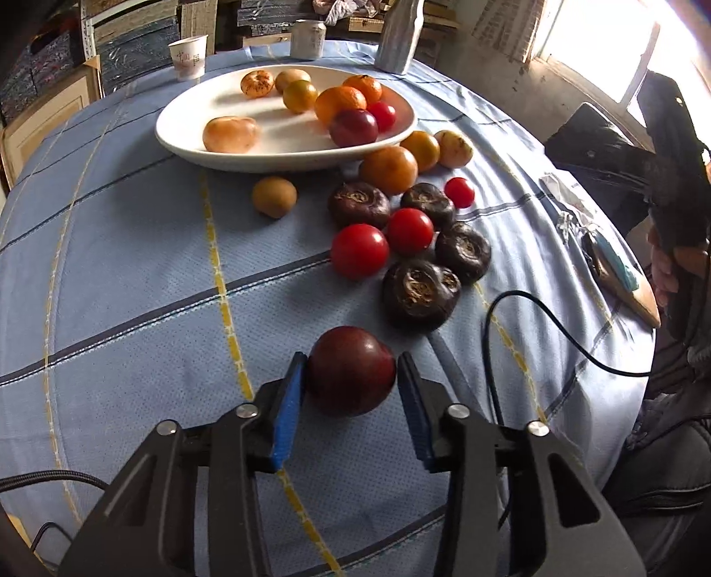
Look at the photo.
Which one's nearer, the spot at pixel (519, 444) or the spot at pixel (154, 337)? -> the spot at pixel (519, 444)
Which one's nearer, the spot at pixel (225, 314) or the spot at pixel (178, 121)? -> the spot at pixel (225, 314)
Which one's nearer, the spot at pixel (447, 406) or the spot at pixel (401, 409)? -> the spot at pixel (447, 406)
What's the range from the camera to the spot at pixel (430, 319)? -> approximately 13.8 centimetres
